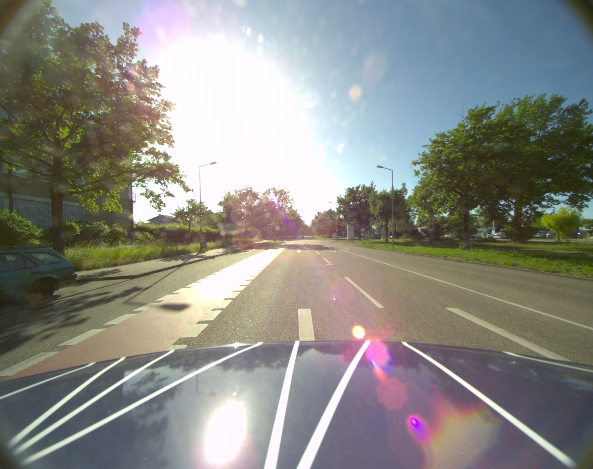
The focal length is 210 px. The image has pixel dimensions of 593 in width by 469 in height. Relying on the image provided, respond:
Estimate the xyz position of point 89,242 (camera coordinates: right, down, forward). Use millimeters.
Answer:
(-17614, 486, 17581)

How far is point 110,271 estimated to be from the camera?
10.2 meters

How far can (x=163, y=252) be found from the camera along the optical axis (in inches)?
600

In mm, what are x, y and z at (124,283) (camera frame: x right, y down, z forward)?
(-6619, 1791, 7947)

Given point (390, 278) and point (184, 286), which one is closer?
point (184, 286)

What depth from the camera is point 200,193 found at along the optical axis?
2011 centimetres

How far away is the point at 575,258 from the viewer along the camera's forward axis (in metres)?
11.1

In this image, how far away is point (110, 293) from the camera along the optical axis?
22.0ft

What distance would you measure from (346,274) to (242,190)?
42.3 m

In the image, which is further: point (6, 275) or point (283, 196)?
point (283, 196)

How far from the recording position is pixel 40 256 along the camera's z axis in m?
5.69

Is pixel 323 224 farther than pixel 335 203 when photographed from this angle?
Yes

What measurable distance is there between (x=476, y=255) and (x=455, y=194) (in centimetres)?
698

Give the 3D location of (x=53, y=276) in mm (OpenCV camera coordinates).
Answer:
(-6757, 1084, 5771)

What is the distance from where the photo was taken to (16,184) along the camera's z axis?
49.0 feet

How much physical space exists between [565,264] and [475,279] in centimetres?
579

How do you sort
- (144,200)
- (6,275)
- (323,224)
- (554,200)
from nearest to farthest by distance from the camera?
(6,275) → (144,200) → (554,200) → (323,224)

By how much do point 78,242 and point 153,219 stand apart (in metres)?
67.6

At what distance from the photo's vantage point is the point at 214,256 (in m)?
16.3

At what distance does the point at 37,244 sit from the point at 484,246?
3321cm

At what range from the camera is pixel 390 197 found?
26035mm

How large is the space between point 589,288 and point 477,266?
14.7 feet

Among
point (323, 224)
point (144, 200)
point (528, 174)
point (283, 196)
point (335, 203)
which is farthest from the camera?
point (323, 224)
